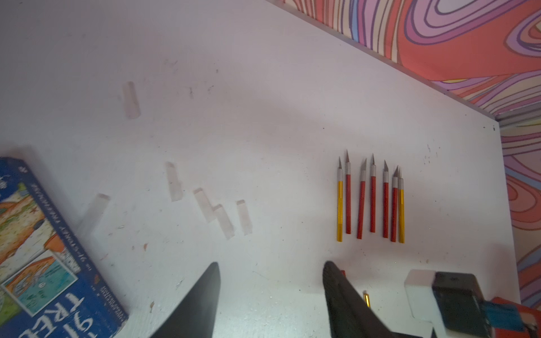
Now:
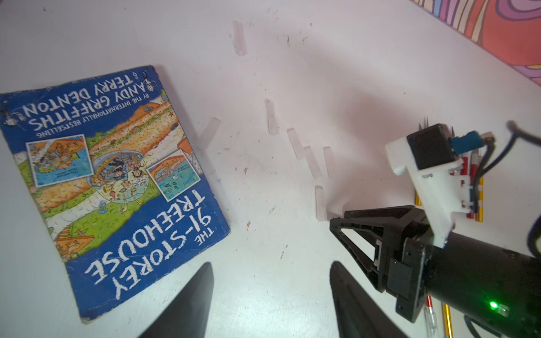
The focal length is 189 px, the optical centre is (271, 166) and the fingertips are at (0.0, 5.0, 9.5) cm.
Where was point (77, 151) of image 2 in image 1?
out of view
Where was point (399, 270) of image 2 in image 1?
out of view
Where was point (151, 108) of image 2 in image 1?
[4, 210]
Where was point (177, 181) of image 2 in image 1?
[45, 288]
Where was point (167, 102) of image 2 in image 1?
[27, 197]
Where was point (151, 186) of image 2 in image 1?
[8, 303]
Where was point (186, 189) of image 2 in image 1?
[58, 295]
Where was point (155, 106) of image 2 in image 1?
[9, 205]
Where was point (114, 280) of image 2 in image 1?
out of view
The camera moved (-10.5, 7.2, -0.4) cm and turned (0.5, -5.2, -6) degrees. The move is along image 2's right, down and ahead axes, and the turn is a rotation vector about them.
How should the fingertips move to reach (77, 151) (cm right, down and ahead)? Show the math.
Match in image 1: out of view, so can't triangulate
Depth by eye ≈ 17.2 cm
Right of the camera = (x - centre x) × depth / focal length = (77 - 271) × 17.2 / 189 = -17.7 cm
Down from the camera = (y - centre y) × depth / focal length = (151 - 166) × 17.2 / 189 = -1.4 cm
From the fingertips = (right, down, depth) - fingertips = (-17.7, -1.4, 17.2) - (0.0, 5.0, 9.5) = (-17.7, -6.4, 7.7) cm
Would closing now pinch that exact spot? no
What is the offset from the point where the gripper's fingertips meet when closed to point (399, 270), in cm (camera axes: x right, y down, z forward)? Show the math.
Match in image 1: out of view, so can't triangulate
Depth by eye ≈ 16.5 cm
Right of the camera ≈ 11.2 cm
Down from the camera ≈ 8.6 cm
From the fingertips = (right, down, depth) - fingertips = (11.2, 8.6, 16.5) - (0.0, 5.0, 9.5) = (11.2, 3.6, 7.0) cm
Would closing now pinch that exact spot? no
